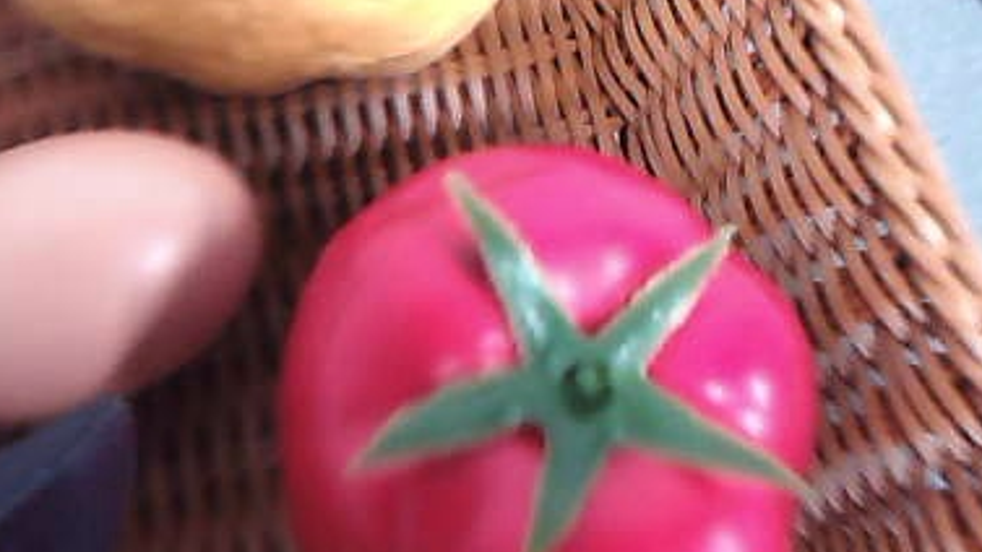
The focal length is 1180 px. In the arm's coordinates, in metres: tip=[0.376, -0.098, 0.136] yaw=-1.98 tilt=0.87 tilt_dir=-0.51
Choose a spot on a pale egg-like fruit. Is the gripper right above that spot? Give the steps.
Pale egg-like fruit: pixel (53, 269)
Spot straight below the gripper: (558, 482)
Offset right in the image ≈ -0.075 m
Offset up in the image ≈ 0.037 m
Image right, in the arm's axes = (cos(yaw), sin(yaw)) = (cos(-1.98), sin(-1.98)) = (-0.398, -0.917)
Image up, in the arm's axes = (-sin(yaw), cos(yaw)) = (0.917, -0.398)
Move = offset right × image right + offset up × image up = -0.075 × (-0.398, -0.917) + 0.037 × (0.917, -0.398) = (0.064, 0.054) m
Goal = tip + move = (0.376, -0.098) + (0.064, 0.054) = (0.440, -0.044) m
Distance to move = √(0.064² + 0.054²) = 0.084 m
Lined up (within 0.02 m)? 0.084 ≥ 0.02, so no
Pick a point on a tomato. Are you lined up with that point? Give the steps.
Tomato: pixel (548, 428)
Spot straight below the gripper: (558, 482)
Offset right in the image ≈ -0.002 m
Offset up in the image ≈ 0.007 m
Image right, in the arm's axes = (cos(yaw), sin(yaw)) = (cos(-1.98), sin(-1.98)) = (-0.398, -0.917)
Image up, in the arm's axes = (-sin(yaw), cos(yaw)) = (0.917, -0.398)
Move = offset right × image right + offset up × image up = -0.002 × (-0.398, -0.917) + 0.007 × (0.917, -0.398) = (0.007, -0.001) m
Goal = tip + move = (0.376, -0.098) + (0.007, -0.001) = (0.383, -0.099) m
Distance to move = √(0.007² + (-0.001)²) = 0.007 m
Lined up (within 0.02 m)? 0.007 < 0.02, so yes
